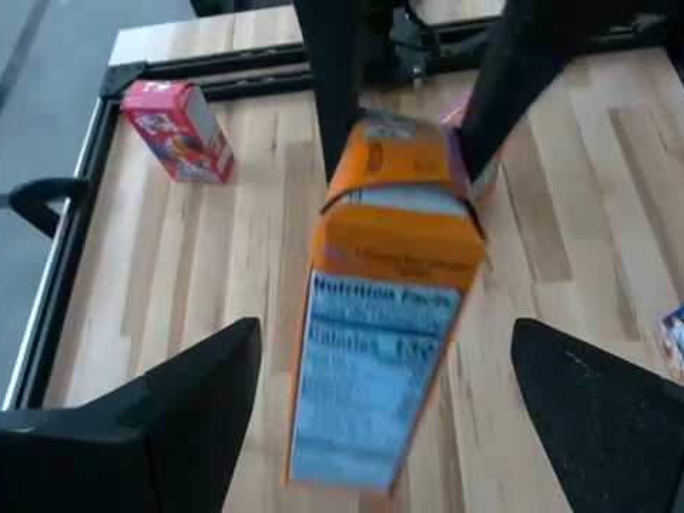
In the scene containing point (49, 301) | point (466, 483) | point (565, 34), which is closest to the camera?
point (565, 34)

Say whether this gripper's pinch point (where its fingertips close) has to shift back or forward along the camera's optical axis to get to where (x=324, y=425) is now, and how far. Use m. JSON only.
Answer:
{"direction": "forward", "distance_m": 0.033}

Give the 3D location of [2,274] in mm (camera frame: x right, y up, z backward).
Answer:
(-1226, -65, -1670)

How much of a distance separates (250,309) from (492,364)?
24.8 cm

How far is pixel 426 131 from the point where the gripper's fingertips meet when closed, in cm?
5.9

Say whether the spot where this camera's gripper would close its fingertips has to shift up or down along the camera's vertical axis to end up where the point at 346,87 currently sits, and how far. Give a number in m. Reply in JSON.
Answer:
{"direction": "up", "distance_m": 0.067}

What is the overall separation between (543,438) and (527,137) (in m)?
0.511

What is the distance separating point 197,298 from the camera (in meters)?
0.501

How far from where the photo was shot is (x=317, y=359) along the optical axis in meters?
0.126

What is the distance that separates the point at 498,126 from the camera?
0.127 m

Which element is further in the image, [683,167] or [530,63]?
[683,167]

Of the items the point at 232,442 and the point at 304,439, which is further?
the point at 304,439

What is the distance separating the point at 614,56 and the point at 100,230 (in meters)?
0.678

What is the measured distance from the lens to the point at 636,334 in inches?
16.45

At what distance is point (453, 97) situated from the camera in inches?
22.98

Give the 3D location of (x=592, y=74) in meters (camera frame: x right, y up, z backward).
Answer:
(0.313, 0.227, -0.570)

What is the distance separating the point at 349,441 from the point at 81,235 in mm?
528

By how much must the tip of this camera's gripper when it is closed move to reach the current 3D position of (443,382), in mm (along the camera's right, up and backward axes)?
(82, -97, -314)

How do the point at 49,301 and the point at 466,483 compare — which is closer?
the point at 466,483

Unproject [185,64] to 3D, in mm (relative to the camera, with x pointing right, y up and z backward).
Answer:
(-221, 271, -657)

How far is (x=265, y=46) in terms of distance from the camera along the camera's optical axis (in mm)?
653

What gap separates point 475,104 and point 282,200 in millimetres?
427

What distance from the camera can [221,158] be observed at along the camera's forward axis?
55.4cm

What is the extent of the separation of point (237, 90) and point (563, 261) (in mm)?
464

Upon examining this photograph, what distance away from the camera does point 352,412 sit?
13.6 cm

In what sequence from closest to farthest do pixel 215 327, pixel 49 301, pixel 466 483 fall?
pixel 466 483 → pixel 215 327 → pixel 49 301

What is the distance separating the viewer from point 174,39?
70.9 cm
